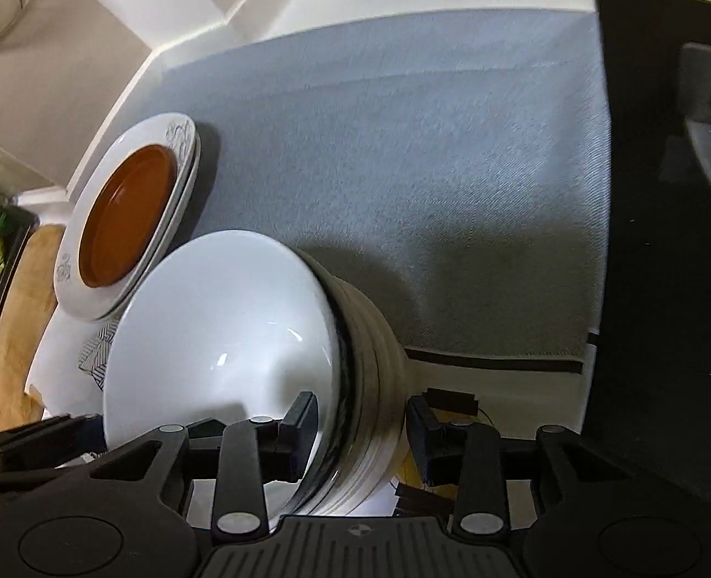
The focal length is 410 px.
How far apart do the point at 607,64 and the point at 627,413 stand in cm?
22.4

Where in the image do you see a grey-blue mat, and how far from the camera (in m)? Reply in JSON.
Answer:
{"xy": [421, 158], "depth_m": 0.245}

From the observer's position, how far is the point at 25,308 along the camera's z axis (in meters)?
0.442

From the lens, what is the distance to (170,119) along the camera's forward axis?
34.5 centimetres

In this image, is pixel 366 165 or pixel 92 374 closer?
pixel 366 165

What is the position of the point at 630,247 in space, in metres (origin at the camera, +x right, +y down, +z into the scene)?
(0.137, -0.022, 0.173)

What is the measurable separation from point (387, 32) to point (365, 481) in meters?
0.335

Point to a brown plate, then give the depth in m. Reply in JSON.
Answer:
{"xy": [126, 213], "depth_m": 0.353}

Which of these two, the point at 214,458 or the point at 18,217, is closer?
the point at 214,458

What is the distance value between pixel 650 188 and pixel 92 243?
47.3cm

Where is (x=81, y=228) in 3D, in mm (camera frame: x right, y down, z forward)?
(-295, -68, 372)

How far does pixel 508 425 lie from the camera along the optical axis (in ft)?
0.537

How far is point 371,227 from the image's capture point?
0.242 m

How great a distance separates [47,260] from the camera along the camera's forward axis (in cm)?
44.5

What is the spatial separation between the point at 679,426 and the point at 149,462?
20.1cm

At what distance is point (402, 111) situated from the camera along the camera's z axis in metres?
0.266

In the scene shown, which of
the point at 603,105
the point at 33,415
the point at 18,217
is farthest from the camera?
the point at 18,217

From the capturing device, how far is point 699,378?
13.8 cm

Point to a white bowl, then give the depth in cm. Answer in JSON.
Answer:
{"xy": [223, 324], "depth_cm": 16.7}

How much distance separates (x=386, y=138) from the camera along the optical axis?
0.263 m
